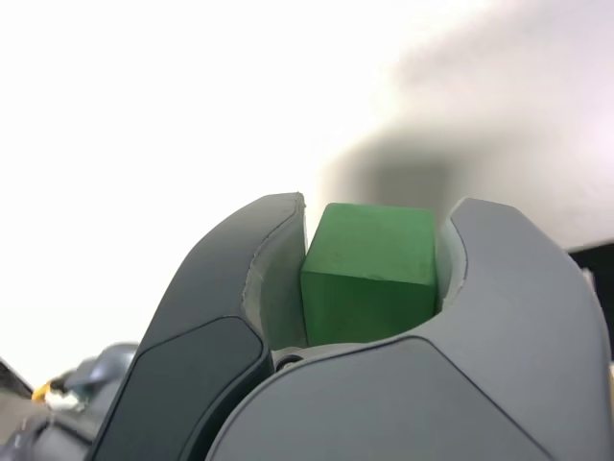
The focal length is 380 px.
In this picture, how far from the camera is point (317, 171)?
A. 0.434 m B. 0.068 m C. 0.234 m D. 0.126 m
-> C.
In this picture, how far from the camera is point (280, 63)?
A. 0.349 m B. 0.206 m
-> B.
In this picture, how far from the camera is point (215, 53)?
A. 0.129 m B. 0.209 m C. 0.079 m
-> B.
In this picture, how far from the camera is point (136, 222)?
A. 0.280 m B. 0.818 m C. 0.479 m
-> A.
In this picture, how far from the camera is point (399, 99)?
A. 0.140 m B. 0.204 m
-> B.
